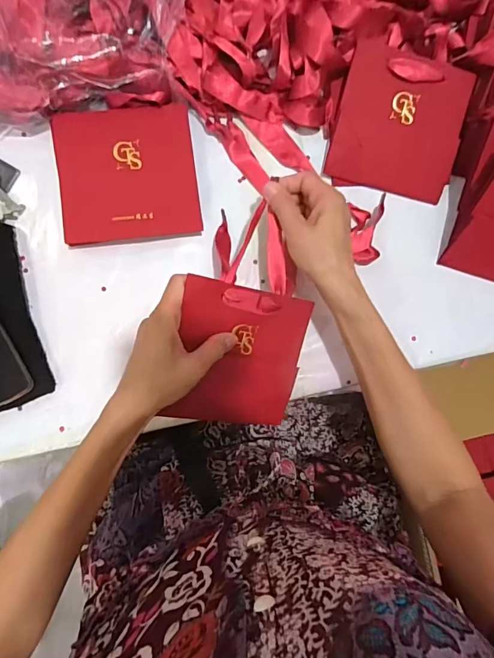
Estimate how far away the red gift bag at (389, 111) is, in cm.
46.0
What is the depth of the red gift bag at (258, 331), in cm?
40.4
